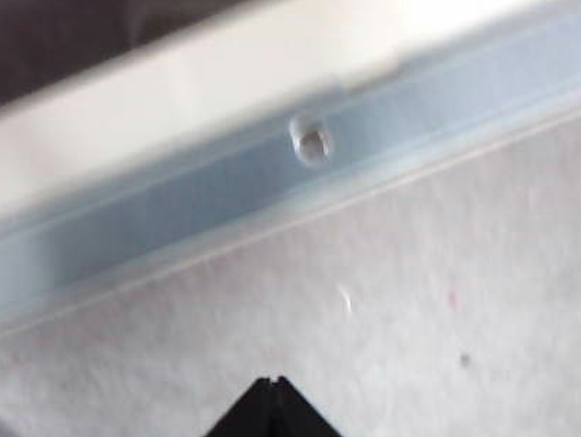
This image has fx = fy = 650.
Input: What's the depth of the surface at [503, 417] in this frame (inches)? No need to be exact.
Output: That's 9 in.
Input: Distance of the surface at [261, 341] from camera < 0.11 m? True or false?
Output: false
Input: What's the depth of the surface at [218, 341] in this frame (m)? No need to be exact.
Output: 0.21 m from the camera.
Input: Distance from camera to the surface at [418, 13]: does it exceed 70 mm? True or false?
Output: true
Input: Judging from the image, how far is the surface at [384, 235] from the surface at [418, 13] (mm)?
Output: Straight line: 78 mm.
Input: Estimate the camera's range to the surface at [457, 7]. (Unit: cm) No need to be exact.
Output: I'd say 15 cm.
